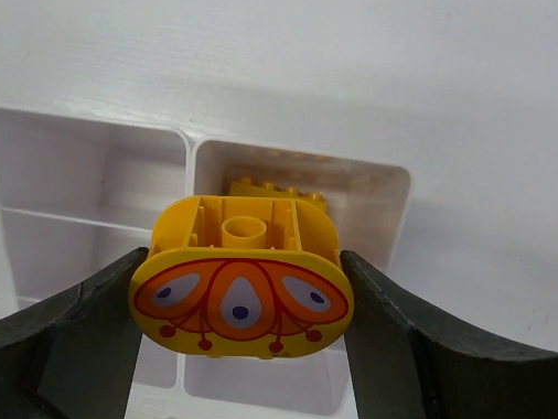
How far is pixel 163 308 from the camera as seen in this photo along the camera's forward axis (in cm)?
11.8

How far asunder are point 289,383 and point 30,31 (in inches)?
12.50

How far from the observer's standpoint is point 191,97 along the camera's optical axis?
1.036 feet

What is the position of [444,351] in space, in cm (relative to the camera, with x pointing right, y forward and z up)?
(2.5, 6.5, -2.1)

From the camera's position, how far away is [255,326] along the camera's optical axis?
0.12m

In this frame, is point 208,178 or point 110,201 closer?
point 208,178

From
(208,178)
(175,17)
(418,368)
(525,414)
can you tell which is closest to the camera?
(525,414)

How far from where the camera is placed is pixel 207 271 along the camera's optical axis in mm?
113

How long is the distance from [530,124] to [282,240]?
26.4 cm

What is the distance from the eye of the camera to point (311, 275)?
4.50 inches

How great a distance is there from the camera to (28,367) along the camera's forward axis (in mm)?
70

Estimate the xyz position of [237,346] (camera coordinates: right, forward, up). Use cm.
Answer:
(-1.2, 12.7, -4.0)

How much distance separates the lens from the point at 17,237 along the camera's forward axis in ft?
0.72

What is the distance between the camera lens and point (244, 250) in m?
0.11

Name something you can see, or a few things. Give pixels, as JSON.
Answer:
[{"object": "white tray", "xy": [92, 137]}]

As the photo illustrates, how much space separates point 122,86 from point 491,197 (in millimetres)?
282

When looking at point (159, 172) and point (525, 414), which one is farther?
point (159, 172)

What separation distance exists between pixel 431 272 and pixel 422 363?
0.27 meters
